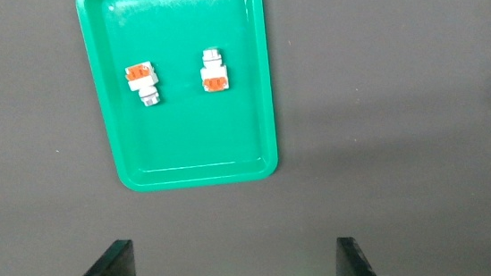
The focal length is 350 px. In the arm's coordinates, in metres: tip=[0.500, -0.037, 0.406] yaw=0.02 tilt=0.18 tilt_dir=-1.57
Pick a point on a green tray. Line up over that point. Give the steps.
Green tray: at (184, 145)
Going straight down, the gripper lands at: (252, 102)
Gap right in the image ≈ -0.115 m
Gap up in the image ≈ -0.071 m
Image right, in the arm's axes = (cos(yaw), sin(yaw)) = (cos(0.02), sin(0.02)) = (1.000, 0.020)
Image up, in the arm's axes = (-sin(yaw), cos(yaw)) = (-0.020, 1.000)
Move = gap right × image right + gap up × image up = -0.115 × (1.000, 0.020) + (-0.071) × (-0.020, 1.000) = (-0.114, -0.073) m
Target = tip + move = (0.500, -0.037) + (-0.114, -0.073) = (0.386, -0.110) m
Length of the move = √((-0.114)² + (-0.073)²) = 0.135 m
Already lined up (within 0.02 m)? 0.135 ≥ 0.02, so no
